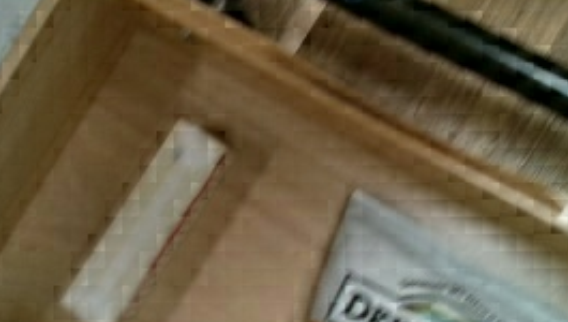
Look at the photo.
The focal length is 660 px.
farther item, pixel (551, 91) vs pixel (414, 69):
Pixel (414, 69)
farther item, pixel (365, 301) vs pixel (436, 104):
Pixel (436, 104)
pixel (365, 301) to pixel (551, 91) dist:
126 millimeters
